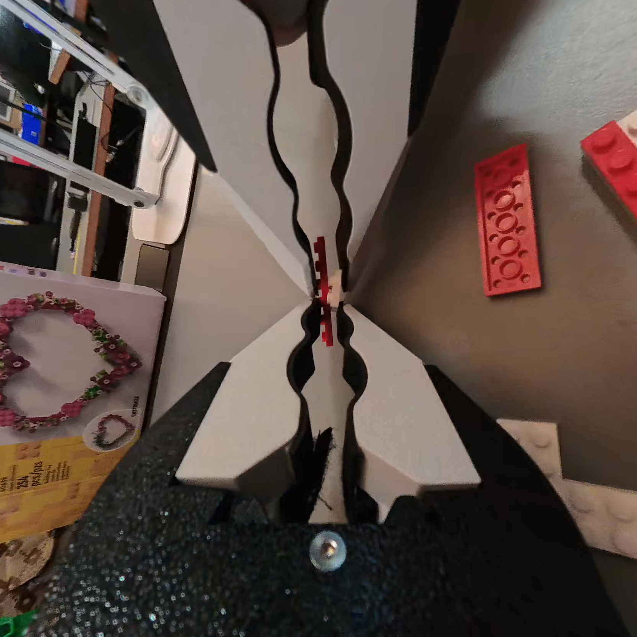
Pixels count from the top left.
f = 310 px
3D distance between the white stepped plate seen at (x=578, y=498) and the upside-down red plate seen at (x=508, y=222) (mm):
86
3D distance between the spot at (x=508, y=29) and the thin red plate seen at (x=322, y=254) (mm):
103
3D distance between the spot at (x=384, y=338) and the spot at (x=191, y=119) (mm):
88
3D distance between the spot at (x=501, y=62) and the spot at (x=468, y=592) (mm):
157
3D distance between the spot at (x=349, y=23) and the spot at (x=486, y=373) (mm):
110
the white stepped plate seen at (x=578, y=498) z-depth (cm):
8
